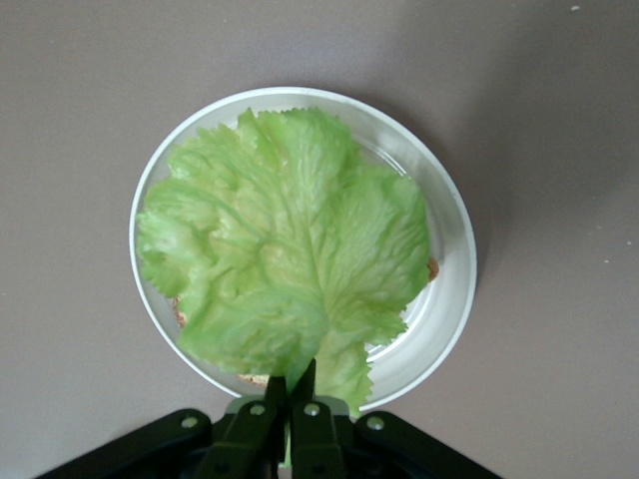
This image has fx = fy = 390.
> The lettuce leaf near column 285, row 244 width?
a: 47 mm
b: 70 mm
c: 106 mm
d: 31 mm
c
